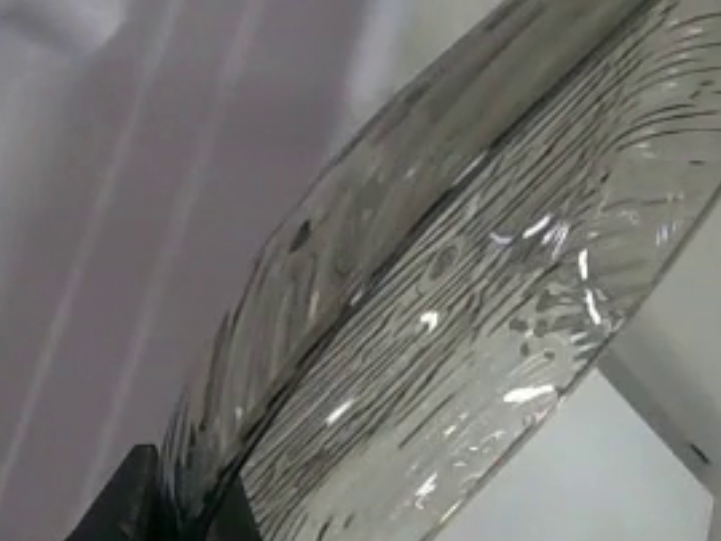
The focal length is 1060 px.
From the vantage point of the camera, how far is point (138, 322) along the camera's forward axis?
27.9cm

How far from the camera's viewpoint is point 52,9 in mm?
323

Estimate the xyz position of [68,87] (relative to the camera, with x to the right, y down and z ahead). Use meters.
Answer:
(-0.092, -0.058, 0.328)

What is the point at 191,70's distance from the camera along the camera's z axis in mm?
312

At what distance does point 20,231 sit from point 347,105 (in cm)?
10.6

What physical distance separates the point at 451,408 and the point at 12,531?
0.438ft

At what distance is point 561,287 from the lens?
207 mm

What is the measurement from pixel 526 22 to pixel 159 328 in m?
0.17

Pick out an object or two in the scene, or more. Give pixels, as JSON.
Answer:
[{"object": "plate", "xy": [545, 231]}]

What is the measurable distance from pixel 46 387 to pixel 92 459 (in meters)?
0.03

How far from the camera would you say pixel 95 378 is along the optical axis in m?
0.28

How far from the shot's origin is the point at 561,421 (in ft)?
2.18

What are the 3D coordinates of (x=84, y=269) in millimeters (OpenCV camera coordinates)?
(-79, 0, 296)

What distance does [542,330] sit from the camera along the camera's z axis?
0.21m

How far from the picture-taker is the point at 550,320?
0.21m
